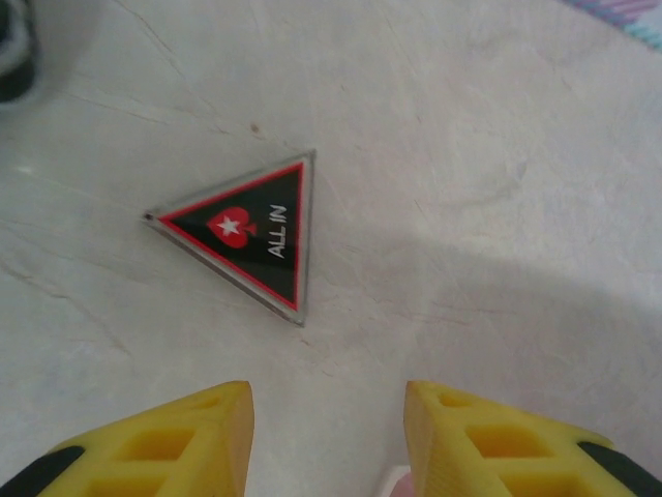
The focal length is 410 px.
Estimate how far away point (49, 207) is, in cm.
13.4
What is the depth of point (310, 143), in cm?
17.1
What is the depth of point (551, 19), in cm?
24.0
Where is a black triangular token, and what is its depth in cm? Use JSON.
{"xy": [253, 236], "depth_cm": 14.8}
